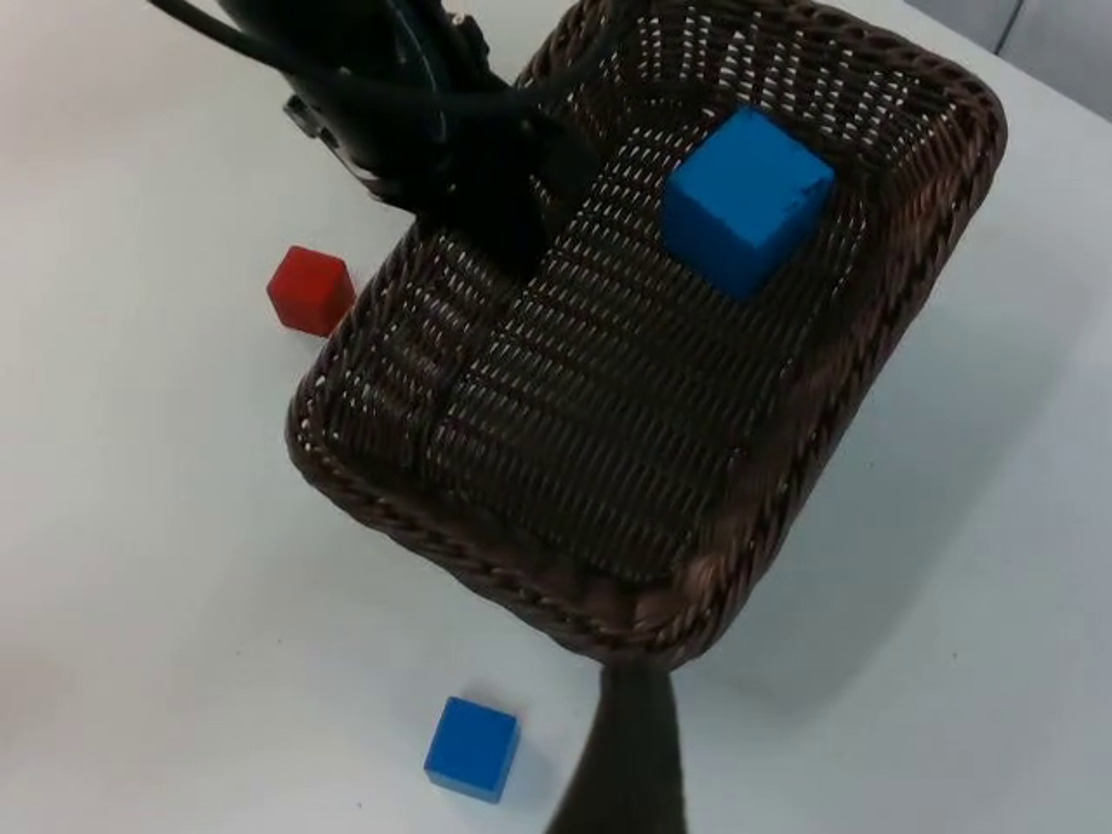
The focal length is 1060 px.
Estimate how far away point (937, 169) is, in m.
0.470
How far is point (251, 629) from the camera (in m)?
0.455
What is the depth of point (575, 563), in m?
0.429
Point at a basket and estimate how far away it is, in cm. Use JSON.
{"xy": [661, 348], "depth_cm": 49.4}
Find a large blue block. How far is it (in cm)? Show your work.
Position in the image: (747, 195)
Edge pixels: (685, 264), (796, 143)
Span in the image = sqrt((796 - 685)**2 + (264 - 143)**2) = 164 px
Physical span ~ 7.3 cm
Depth = focal length * physical span / span in the image = 1060 * 7.3 / 164 = 47.2 cm
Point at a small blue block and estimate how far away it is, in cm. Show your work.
Position in the image: (471, 749)
Edge pixels: (459, 791), (487, 706)
Span in the image = sqrt((487 - 459)**2 + (791 - 706)**2) = 89 px
Physical span ~ 3.3 cm
Depth = focal length * physical span / span in the image = 1060 * 3.3 / 89 = 39.3 cm
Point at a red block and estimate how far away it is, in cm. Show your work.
Position in the image: (310, 287)
Edge pixels: (300, 330), (322, 252)
Span in the image = sqrt((322 - 300)**2 + (330 - 252)**2) = 81 px
Physical span ~ 4.0 cm
Depth = focal length * physical span / span in the image = 1060 * 4.0 / 81 = 52.3 cm
